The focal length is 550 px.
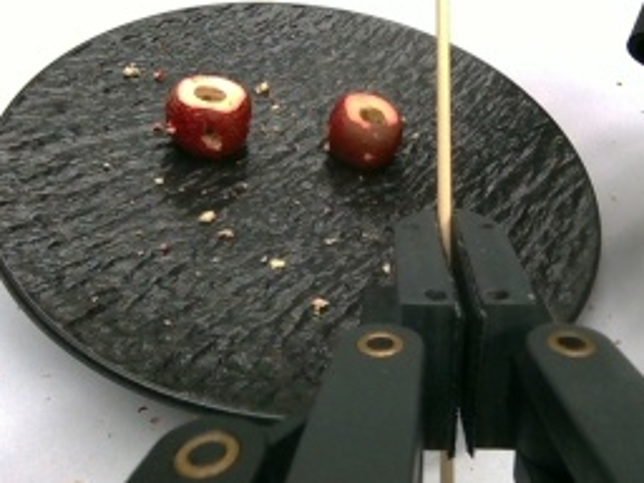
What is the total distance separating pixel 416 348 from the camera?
0.070 meters

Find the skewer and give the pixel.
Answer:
(441, 76)

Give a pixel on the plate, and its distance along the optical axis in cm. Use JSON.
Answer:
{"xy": [104, 265], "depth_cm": 16.2}

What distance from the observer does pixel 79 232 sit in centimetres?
16.7

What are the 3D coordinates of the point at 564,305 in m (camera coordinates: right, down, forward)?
(0.075, 0.020, 0.161)

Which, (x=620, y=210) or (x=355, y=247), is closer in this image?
(x=355, y=247)

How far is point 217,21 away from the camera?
249 mm

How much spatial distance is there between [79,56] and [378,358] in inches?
7.74

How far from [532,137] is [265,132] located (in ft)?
0.361

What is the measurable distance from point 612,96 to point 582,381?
283mm

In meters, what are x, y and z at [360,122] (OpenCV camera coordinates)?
(0.015, -0.044, 0.201)

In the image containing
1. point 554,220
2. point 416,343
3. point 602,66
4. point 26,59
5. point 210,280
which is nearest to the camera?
point 416,343

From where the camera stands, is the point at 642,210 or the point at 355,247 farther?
the point at 642,210

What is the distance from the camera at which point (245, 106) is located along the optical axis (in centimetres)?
19.9

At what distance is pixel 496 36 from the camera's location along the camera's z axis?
0.318 m

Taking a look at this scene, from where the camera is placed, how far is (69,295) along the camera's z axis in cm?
15.0

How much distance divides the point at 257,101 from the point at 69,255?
103 mm

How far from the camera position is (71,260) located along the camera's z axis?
0.159 meters

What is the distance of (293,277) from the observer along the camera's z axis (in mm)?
173
